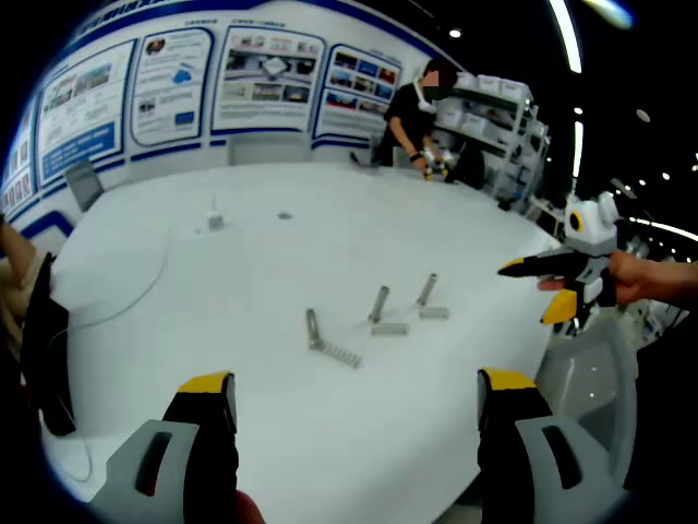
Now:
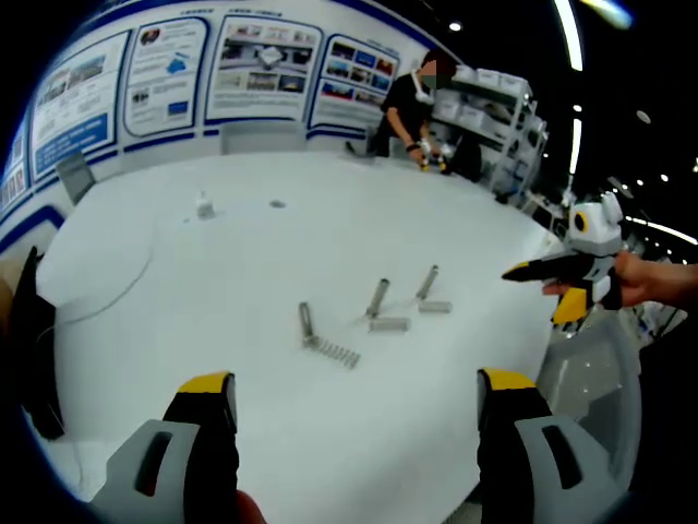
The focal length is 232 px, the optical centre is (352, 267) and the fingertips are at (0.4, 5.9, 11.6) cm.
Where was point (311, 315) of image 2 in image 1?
[317, 320]
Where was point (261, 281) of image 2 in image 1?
[269, 289]
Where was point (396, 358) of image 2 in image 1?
[396, 360]
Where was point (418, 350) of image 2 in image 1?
[418, 353]
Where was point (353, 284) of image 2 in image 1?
[356, 291]
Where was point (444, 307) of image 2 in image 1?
[443, 312]
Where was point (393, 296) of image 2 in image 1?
[393, 302]
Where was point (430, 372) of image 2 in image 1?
[429, 373]
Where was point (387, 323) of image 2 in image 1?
[388, 328]
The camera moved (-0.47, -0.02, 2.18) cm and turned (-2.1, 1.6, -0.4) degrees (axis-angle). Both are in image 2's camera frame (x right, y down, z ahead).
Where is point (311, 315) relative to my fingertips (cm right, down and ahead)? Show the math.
Match in image 1: (317, 320)
Lens distortion: small
Corrected for the turn = (317, 320) rotated by (2.1, -1.6, 0.4) degrees = (310, 311)
Parallax in y = 311 - 315 = -4 px, too small to triangulate
Depth by eye ≈ 27.9 cm
Right of the camera ≈ -5.1 cm
Down from the camera ≈ 6.0 cm
Offset = (right, down, depth) - fingertips = (-5.1, 6.0, 27.9) - (0.4, 5.9, 11.6) = (-5.5, 0.1, 16.3) cm
Between the fingers? no
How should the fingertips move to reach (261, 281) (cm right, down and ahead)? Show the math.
Match in image 1: (269, 289)
Lens distortion: small
Corrected for the turn = (269, 289) rotated by (2.1, -1.6, 0.4) degrees = (262, 280)
Parallax in x = 262 - 261 = 1 px, too small to triangulate
Depth by eye ≈ 30.3 cm
Right of the camera ≈ -12.7 cm
Down from the camera ≈ 1.9 cm
Offset = (right, down, depth) - fingertips = (-12.7, 1.9, 30.3) - (0.4, 5.9, 11.6) = (-13.1, -4.0, 18.7) cm
Between the fingers? no
